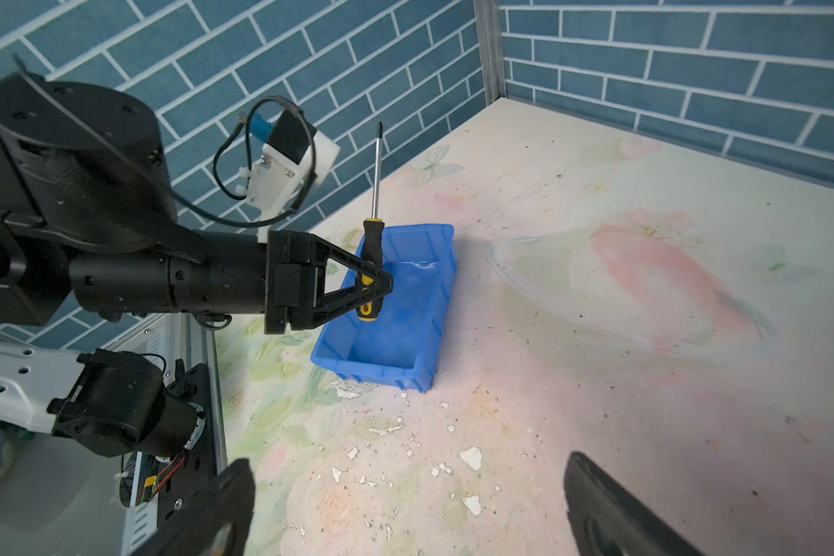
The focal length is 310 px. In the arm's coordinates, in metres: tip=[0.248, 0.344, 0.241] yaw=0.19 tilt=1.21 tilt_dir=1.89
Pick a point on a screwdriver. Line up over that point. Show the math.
Screwdriver: at (373, 252)
Spot straight below the gripper: (489, 542)
Error right in the image ≈ -0.043 m
Error up in the image ≈ 0.168 m
Image right, in the arm's axes = (cos(yaw), sin(yaw)) = (cos(0.19), sin(0.19)) = (0.982, 0.189)
Image up, in the arm's axes = (-sin(yaw), cos(yaw)) = (-0.189, 0.982)
Move = error right * image right + error up * image up = -0.043 * (0.982, 0.189) + 0.168 * (-0.189, 0.982) = (-0.074, 0.157) m
New position = tip + move = (0.248, 0.344) + (-0.074, 0.157) = (0.174, 0.501) m
Length of the move = sqrt((-0.074)^2 + 0.157^2) = 0.174 m
Already lined up (within 0.02 m)? 0.174 >= 0.02, so no
